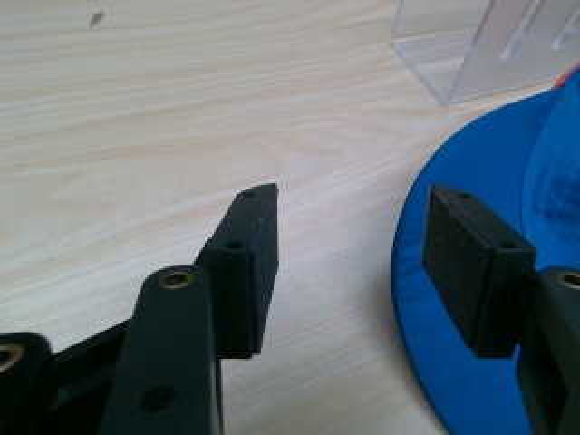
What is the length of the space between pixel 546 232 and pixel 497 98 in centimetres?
10.4

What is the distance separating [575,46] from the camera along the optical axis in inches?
8.55

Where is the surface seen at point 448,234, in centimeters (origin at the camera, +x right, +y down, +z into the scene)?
(3.9, 0.4, 9.2)

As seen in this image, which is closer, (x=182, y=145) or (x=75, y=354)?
(x=75, y=354)

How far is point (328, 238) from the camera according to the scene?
0.556 ft

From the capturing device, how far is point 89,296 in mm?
151

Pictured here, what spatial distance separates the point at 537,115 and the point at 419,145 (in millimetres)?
57

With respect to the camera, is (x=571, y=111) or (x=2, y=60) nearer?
(x=571, y=111)

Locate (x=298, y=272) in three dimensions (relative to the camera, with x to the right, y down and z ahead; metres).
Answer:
(0.004, 0.022, 0.160)

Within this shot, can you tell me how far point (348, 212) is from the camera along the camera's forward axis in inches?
6.98

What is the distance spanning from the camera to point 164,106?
21.0 centimetres

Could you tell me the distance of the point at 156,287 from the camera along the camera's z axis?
7.4 cm

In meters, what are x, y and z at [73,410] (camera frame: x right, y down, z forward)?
(-0.033, 0.030, 0.064)

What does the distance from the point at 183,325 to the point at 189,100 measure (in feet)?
0.566

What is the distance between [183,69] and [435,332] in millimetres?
190

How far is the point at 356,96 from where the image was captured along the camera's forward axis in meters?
0.222

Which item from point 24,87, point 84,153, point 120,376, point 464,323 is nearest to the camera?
point 120,376

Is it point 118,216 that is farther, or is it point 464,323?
point 118,216

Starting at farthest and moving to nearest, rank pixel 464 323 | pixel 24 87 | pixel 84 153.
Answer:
pixel 24 87, pixel 84 153, pixel 464 323

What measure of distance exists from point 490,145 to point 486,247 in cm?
9.6

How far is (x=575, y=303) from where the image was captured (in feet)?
0.200

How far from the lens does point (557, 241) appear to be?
0.163 meters

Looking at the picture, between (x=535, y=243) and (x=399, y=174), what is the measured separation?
6.8 centimetres
